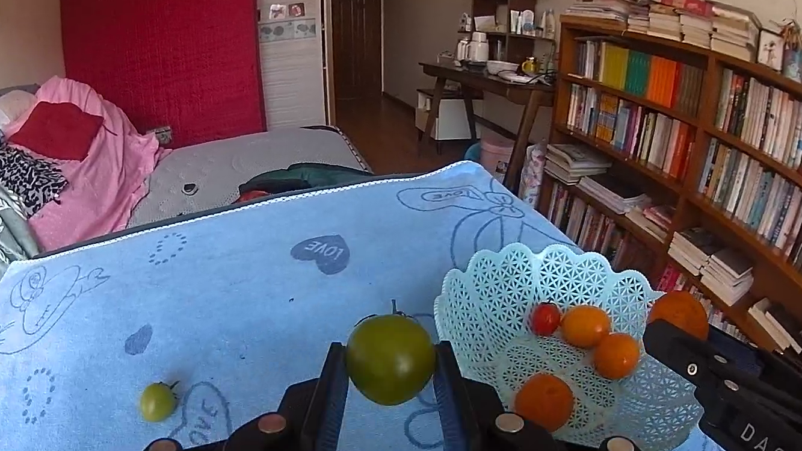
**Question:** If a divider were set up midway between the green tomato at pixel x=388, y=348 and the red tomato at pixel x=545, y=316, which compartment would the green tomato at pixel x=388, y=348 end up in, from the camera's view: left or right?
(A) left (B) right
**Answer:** A

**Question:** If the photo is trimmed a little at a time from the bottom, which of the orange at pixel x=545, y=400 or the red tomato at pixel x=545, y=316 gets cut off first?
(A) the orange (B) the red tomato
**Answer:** A

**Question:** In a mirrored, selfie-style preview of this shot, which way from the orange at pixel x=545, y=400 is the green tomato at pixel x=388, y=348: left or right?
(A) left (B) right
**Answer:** B

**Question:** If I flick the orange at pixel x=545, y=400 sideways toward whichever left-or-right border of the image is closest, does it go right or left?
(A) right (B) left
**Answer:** A

